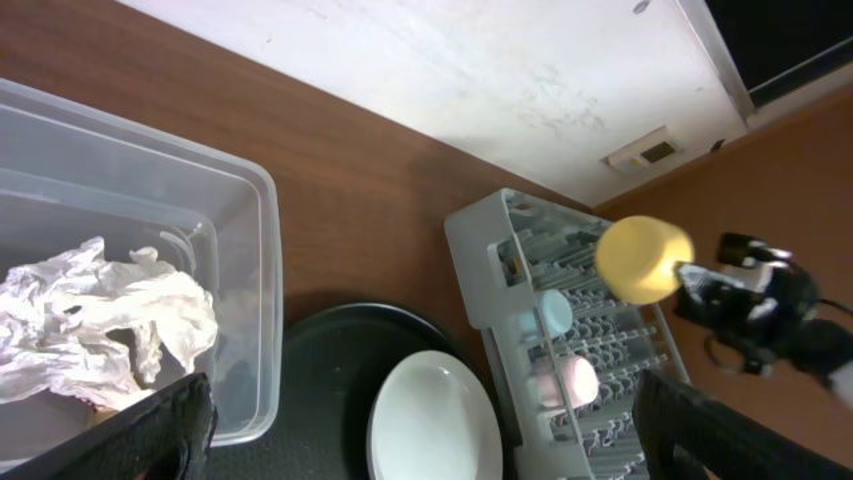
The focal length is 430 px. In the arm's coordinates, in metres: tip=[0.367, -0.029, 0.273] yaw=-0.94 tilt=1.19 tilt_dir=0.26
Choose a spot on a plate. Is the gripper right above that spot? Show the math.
Plate: at (433, 434)
Spot straight below the gripper: (121, 477)
Error right in the picture ≈ 0.274 m
Error up in the picture ≈ 0.060 m
Picture right, in the arm's axes = (cos(yaw), sin(yaw)) = (cos(-0.94), sin(-0.94)) = (0.590, -0.808)
Picture up, in the arm's axes = (-sin(yaw), cos(yaw)) = (0.808, 0.590)
Move = error right × picture right + error up × picture up = 0.274 × (0.590, -0.808) + 0.060 × (0.808, 0.590) = (0.210, -0.186) m
New position = tip + move = (0.367, -0.029) + (0.210, -0.186) = (0.577, -0.215) m
Distance to move = √(0.210² + (-0.186)²) = 0.281 m
Lined up (within 0.02 m)? 0.281 ≥ 0.02, so no
